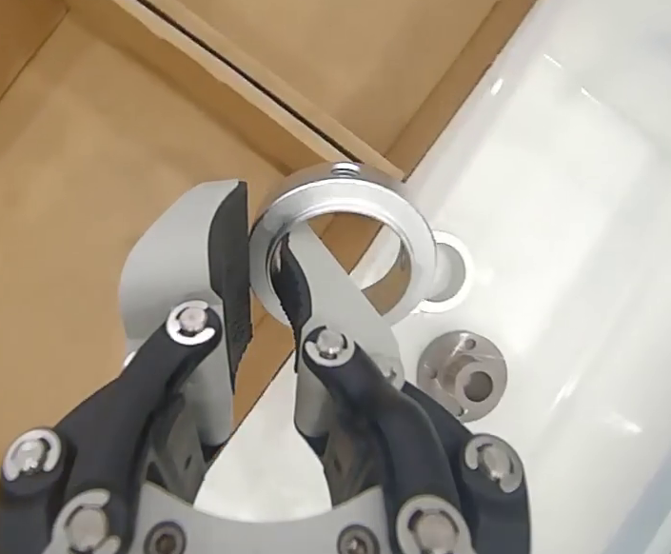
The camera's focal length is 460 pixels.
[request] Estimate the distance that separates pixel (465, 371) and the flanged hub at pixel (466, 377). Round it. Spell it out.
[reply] One centimetre.
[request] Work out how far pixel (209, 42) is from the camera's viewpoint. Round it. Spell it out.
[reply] Nineteen centimetres.
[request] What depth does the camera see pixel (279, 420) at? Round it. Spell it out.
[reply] Twenty-eight centimetres.
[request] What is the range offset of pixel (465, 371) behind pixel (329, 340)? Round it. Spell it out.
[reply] Nineteen centimetres.
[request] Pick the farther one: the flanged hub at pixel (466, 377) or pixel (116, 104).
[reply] The flanged hub at pixel (466, 377).
